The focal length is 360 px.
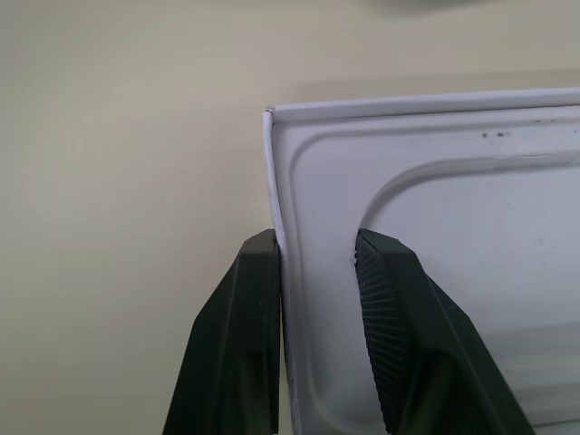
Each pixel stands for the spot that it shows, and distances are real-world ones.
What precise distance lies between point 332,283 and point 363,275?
0.043 feet

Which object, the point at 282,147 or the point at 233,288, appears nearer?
the point at 233,288

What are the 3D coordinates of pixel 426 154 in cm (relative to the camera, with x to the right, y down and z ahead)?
(4.1, -1.8, 10.4)

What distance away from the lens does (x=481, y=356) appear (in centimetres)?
6.2

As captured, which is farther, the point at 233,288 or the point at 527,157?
the point at 527,157

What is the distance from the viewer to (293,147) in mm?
101

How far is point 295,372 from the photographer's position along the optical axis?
0.088 m

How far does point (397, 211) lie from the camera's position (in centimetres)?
10.3

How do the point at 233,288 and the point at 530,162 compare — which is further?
the point at 530,162

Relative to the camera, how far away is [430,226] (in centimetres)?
10.3

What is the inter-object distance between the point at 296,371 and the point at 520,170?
90 millimetres

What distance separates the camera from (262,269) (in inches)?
2.89

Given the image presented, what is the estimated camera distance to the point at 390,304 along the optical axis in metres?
0.068

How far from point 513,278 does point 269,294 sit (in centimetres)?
8.3

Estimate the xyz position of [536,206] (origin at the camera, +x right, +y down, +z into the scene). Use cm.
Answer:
(7.9, -0.3, 11.1)

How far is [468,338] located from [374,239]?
28mm

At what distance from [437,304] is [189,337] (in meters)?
0.046

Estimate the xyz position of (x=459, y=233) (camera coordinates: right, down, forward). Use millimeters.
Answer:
(51, 5, 104)

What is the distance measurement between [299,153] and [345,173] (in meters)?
0.014

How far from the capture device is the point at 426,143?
0.343ft

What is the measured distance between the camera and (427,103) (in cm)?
10.4
